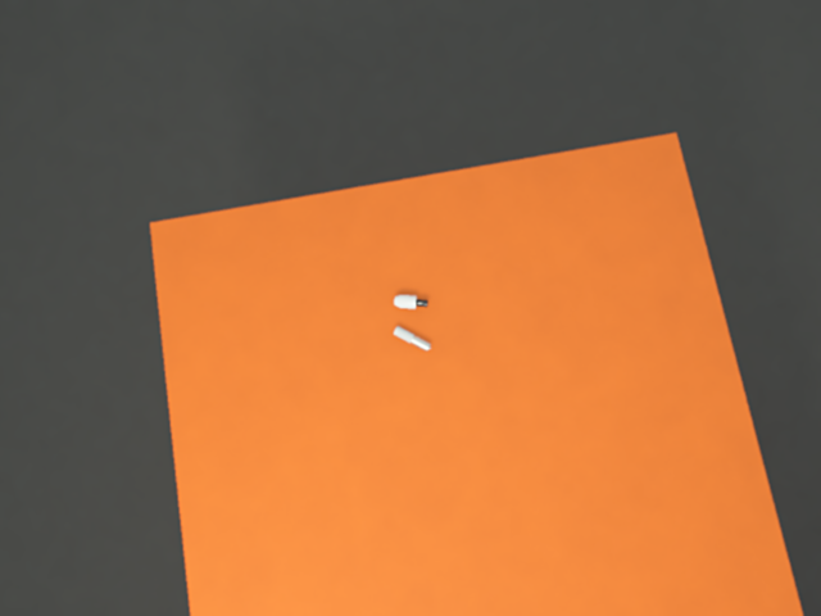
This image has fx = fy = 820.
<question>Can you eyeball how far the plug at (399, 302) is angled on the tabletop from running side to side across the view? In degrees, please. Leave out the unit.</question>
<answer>6</answer>
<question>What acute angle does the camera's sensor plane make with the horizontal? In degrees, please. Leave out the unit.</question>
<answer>13</answer>
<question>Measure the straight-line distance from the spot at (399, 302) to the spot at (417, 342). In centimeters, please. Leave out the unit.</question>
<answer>5.0</answer>
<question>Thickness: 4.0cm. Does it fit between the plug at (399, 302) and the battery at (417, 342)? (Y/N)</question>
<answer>N</answer>
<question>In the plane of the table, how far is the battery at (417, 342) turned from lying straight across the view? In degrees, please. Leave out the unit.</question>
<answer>29</answer>
